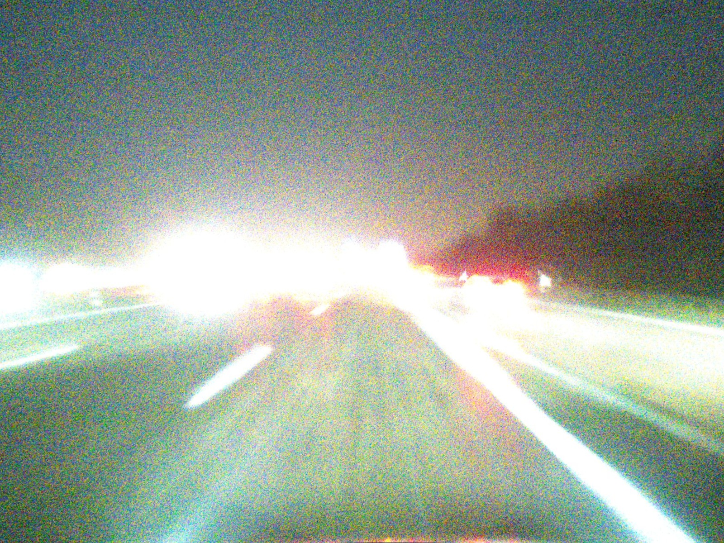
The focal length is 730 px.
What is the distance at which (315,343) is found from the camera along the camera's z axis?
14870 millimetres

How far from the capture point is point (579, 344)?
14959 millimetres

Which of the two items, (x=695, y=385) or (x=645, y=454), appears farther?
(x=695, y=385)

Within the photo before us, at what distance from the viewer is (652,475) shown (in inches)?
214

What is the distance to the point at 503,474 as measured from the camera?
5394mm

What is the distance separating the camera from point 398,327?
19058mm

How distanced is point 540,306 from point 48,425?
18546 mm

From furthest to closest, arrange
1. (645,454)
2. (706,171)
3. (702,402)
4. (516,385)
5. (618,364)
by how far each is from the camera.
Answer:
(706,171) > (618,364) > (516,385) > (702,402) > (645,454)

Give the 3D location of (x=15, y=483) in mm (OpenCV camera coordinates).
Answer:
(-2452, 1428, 5280)

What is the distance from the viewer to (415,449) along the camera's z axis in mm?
6176

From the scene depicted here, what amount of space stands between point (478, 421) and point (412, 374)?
3416 millimetres

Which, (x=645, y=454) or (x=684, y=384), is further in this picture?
(x=684, y=384)

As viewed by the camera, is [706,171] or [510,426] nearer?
[510,426]

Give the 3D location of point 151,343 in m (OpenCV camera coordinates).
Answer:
(-4.17, 1.36, 14.67)

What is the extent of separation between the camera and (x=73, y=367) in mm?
11075

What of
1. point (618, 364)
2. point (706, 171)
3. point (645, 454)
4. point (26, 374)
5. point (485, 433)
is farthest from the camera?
point (706, 171)

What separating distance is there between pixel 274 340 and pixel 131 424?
25.0ft

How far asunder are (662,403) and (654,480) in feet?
10.3

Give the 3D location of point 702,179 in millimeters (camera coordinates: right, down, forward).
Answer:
(21953, -5663, 46282)

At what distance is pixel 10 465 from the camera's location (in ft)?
18.7

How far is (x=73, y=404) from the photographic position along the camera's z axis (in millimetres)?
8261

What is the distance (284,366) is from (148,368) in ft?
6.64

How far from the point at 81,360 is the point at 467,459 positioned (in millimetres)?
8242
